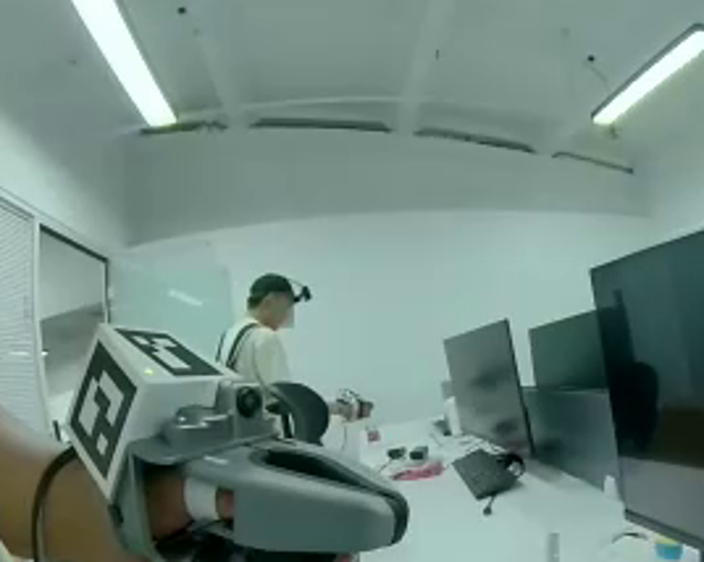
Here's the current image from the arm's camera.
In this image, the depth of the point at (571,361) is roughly 109.3 cm.
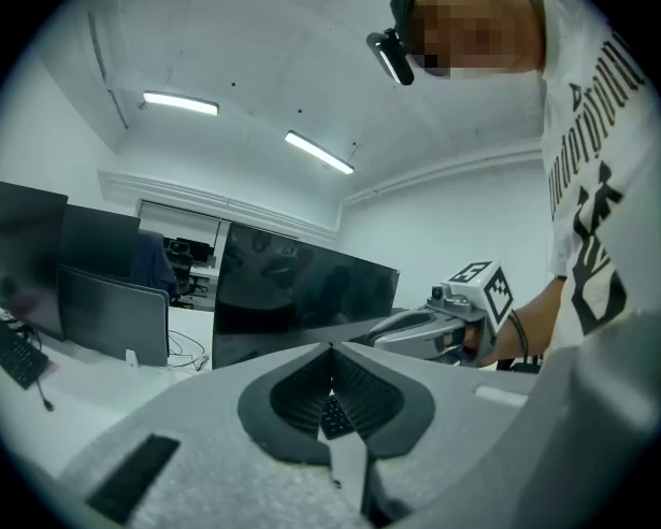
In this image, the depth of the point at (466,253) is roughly 180.5 cm.
